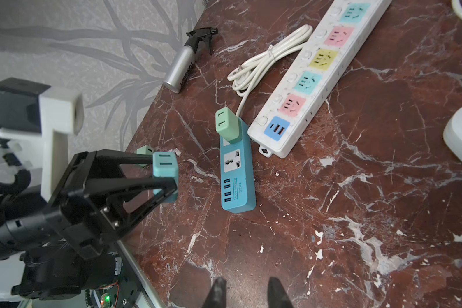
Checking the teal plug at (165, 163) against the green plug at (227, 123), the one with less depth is the teal plug.
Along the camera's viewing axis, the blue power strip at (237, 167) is 33.6 centimeters out.
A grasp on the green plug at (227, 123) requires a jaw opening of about 5.7 centimeters.
